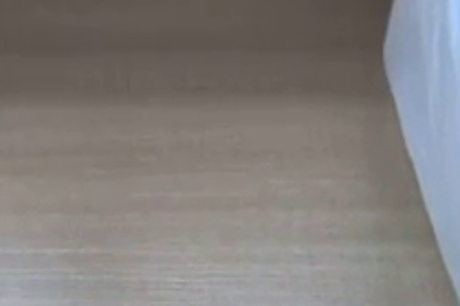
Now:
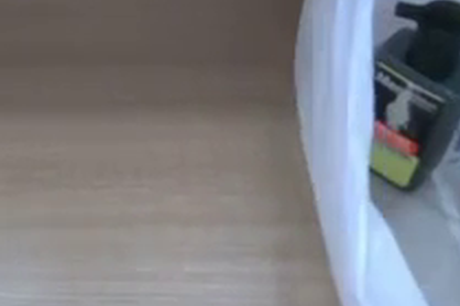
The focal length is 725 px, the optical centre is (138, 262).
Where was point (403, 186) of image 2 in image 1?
out of view
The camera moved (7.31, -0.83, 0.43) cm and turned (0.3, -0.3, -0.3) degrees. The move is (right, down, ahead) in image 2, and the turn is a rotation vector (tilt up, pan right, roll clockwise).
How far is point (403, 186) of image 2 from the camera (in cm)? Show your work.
Same point in image 1: out of view, so can't triangulate
Depth by eye ≈ 50.8 cm
